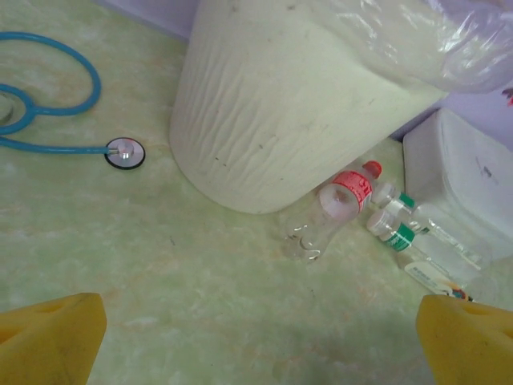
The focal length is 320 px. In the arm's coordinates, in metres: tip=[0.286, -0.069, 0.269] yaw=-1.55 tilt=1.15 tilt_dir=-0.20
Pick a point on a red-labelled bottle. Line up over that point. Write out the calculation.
Red-labelled bottle: at (344, 196)
Going straight down, the gripper lands at: (137, 361)
Gap right in the image ≈ 0.226 m
Gap up in the image ≈ 0.214 m
Image right, in the arm's axes = (cos(yaw), sin(yaw)) = (cos(-1.55), sin(-1.55)) = (0.021, -1.000)
Image up, in the arm's axes = (-sin(yaw), cos(yaw)) = (1.000, 0.021)
Move = gap right * image right + gap up * image up = 0.226 * (0.021, -1.000) + 0.214 * (1.000, 0.021) = (0.219, -0.222) m
New position = tip + move = (0.286, -0.069) + (0.219, -0.222) = (0.505, -0.291) m
Length of the move = sqrt(0.219^2 + (-0.222)^2) = 0.312 m
Lined up before moving (within 0.02 m)? 0.312 >= 0.02, so no
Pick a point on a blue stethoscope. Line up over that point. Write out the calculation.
Blue stethoscope: at (54, 111)
Going straight down, the gripper lands at: (137, 361)
Gap right in the image ≈ -0.147 m
Gap up in the image ≈ 0.241 m
Image right, in the arm's axes = (cos(yaw), sin(yaw)) = (cos(-1.55), sin(-1.55)) = (0.021, -1.000)
Image up, in the arm's axes = (-sin(yaw), cos(yaw)) = (1.000, 0.021)
Move = gap right * image right + gap up * image up = -0.147 * (0.021, -1.000) + 0.241 * (1.000, 0.021) = (0.238, 0.152) m
New position = tip + move = (0.286, -0.069) + (0.238, 0.152) = (0.524, 0.083) m
Length of the move = sqrt(0.238^2 + 0.152^2) = 0.282 m
Lined up before moving (within 0.02 m)? 0.282 >= 0.02, so no
